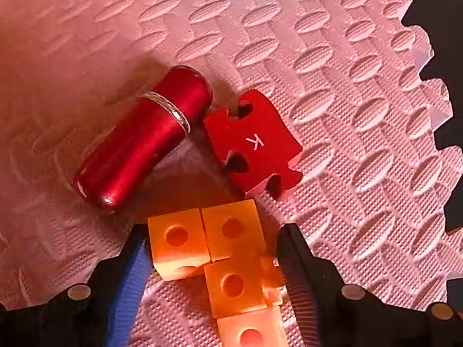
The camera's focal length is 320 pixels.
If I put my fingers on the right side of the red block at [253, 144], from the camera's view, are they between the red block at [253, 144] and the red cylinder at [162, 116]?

no

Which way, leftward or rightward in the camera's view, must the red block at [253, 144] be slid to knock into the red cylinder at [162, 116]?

leftward

